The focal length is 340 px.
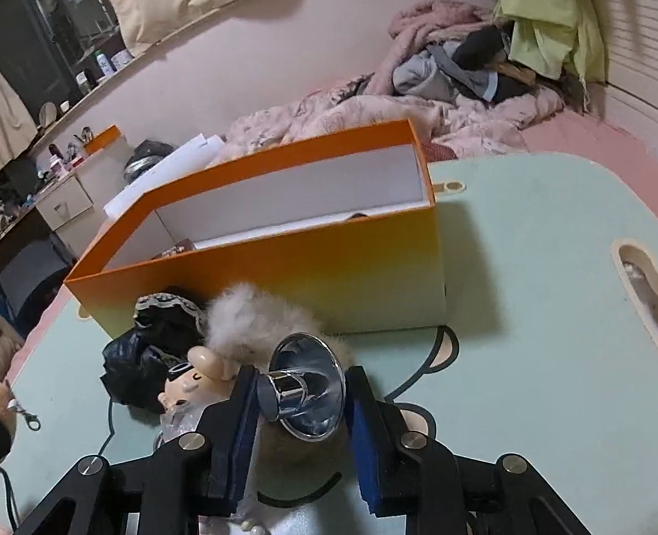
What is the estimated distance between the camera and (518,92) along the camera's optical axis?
71.3 centimetres

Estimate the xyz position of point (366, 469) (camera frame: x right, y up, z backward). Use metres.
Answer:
(0.010, -0.049, -0.073)

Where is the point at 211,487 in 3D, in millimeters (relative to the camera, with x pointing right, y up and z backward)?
(-24, -47, -58)

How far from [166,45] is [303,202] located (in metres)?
1.416

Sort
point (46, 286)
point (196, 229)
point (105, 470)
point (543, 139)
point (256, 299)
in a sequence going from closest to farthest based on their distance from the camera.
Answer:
point (105, 470)
point (256, 299)
point (196, 229)
point (543, 139)
point (46, 286)

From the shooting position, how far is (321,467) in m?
0.124

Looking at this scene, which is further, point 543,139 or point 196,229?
point 543,139

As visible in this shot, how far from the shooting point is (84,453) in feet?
0.497

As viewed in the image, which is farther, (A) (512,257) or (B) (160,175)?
(B) (160,175)

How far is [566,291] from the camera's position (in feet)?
0.503

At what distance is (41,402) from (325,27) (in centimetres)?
140.0

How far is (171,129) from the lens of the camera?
4.483 feet

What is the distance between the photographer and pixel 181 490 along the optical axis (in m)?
0.053

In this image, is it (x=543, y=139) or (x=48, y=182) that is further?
(x=48, y=182)

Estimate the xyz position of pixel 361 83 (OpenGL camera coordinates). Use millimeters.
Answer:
(117, 609, -1015)

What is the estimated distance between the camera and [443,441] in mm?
119

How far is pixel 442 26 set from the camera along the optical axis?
0.871m

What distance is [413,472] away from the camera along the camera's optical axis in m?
0.067

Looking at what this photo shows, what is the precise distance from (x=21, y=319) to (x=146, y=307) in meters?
1.804

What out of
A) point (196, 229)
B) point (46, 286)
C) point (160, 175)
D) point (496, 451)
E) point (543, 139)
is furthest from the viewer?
point (46, 286)

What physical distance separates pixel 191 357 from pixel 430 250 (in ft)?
0.382

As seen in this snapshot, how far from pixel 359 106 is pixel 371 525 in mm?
568

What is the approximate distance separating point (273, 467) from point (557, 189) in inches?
10.67
